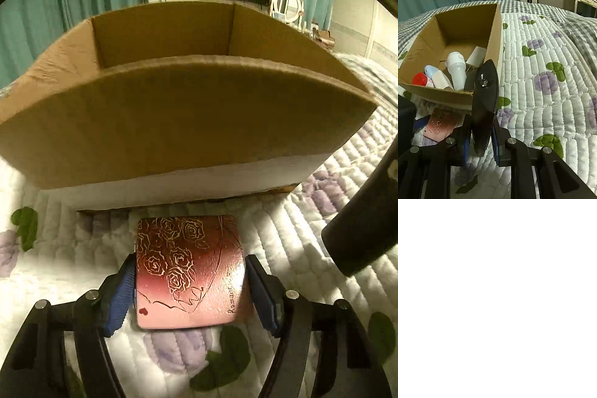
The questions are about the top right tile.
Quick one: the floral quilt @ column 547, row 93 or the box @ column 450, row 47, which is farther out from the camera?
The box, by depth.
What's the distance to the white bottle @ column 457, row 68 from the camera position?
It's about 25 centimeters away.
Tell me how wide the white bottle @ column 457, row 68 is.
I'd say 4 centimeters.
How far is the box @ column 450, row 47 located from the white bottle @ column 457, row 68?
About 13 centimeters.
